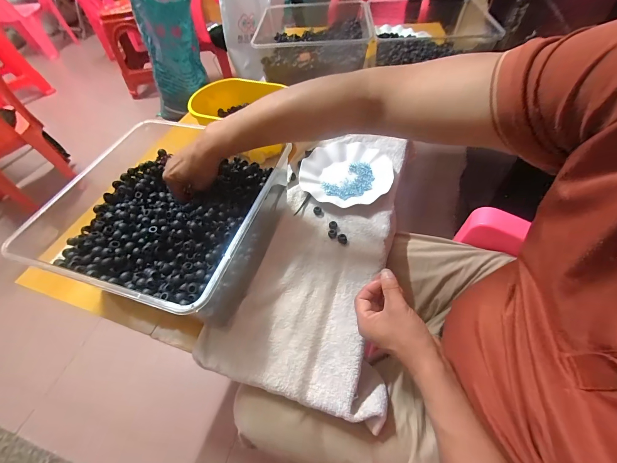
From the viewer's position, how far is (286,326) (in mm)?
413

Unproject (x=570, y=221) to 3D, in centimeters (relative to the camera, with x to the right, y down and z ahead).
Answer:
(21.7, -0.8, 23.5)

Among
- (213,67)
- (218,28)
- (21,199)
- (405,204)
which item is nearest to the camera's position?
(405,204)

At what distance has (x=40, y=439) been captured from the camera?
752 millimetres

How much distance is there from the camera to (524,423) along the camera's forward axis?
0.270 metres

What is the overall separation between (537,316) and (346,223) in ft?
0.981

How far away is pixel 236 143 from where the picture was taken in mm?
391

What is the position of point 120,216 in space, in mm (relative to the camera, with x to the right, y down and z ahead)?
(-290, -23, 436)

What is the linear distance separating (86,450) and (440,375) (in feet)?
2.973

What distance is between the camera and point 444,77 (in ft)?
0.937

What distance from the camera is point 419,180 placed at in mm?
973

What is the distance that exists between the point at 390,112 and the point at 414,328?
0.249m

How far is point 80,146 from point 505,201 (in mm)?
2442

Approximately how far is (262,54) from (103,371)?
1527 mm

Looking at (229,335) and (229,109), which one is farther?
(229,109)

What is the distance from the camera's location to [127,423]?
75.0 centimetres

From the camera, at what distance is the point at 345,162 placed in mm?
612

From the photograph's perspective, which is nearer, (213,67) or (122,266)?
(122,266)

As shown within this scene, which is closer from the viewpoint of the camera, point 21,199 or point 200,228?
point 200,228

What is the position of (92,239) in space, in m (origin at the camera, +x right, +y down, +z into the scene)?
(-0.319, 0.012, 0.418)

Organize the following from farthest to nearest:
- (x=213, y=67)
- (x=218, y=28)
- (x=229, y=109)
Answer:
(x=213, y=67) > (x=218, y=28) > (x=229, y=109)

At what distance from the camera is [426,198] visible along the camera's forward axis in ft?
3.334

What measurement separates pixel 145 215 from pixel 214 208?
0.343 feet
